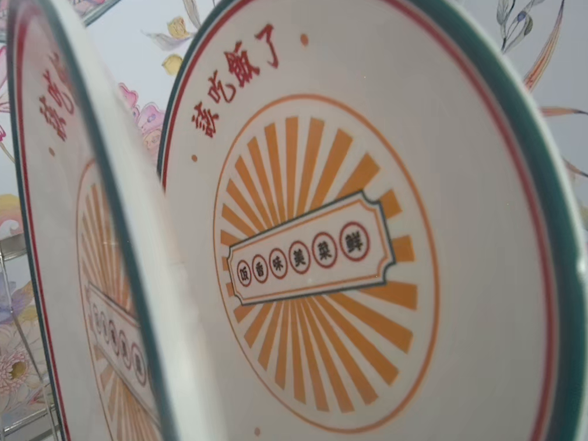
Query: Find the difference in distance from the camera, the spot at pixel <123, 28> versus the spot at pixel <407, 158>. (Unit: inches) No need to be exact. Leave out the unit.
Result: 9
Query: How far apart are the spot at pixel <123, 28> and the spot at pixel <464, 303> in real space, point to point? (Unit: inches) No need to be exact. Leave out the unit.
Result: 15
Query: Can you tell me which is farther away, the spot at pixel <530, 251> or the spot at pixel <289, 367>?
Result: spot at pixel <289, 367>
